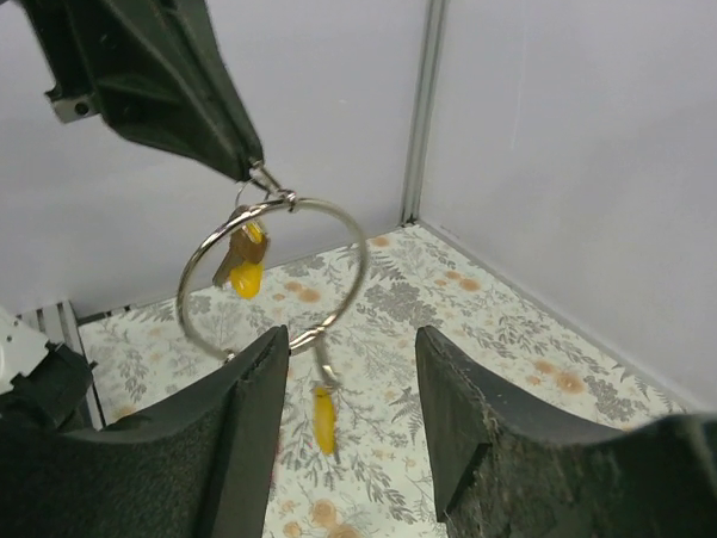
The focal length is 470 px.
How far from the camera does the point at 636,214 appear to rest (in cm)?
68.8

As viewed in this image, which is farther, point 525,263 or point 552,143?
point 525,263

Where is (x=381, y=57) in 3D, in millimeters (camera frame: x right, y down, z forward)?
(42, -395, 876)

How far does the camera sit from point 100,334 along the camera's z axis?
718 mm

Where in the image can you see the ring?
(362, 255)

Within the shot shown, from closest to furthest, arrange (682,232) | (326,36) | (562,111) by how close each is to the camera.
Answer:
1. (682,232)
2. (562,111)
3. (326,36)

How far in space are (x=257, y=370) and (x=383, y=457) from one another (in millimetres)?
521

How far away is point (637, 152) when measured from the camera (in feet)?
2.173

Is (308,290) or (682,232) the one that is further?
(308,290)

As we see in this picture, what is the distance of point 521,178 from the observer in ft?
2.747

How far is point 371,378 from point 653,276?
0.445 m

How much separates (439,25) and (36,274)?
827 millimetres

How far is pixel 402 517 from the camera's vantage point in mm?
515

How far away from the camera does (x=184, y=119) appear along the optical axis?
0.622ft

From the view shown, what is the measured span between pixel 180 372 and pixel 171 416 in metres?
0.644

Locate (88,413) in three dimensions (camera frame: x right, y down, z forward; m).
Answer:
(-0.350, 0.187, 0.595)

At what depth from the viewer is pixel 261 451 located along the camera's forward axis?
106 millimetres

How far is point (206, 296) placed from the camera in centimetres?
81.2
